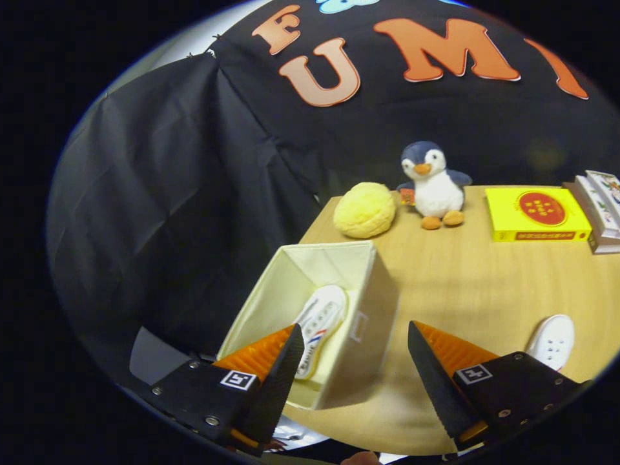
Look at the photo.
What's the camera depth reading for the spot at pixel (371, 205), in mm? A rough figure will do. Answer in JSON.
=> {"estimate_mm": 470}
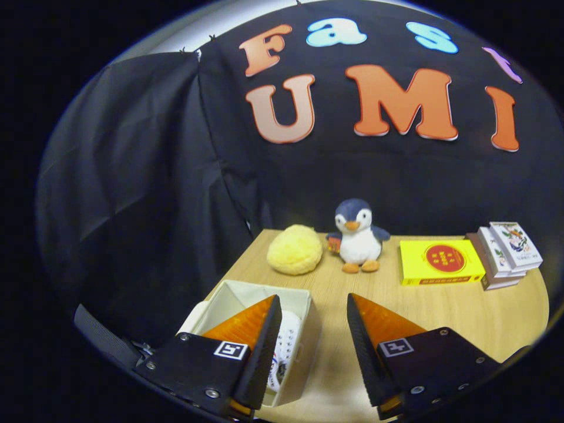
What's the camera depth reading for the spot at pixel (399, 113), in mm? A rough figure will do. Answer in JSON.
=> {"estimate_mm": 446}
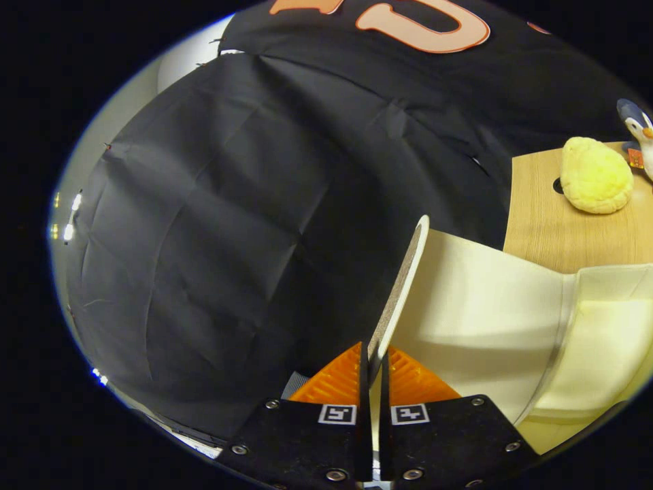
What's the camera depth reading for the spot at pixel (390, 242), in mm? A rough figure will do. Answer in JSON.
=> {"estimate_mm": 759}
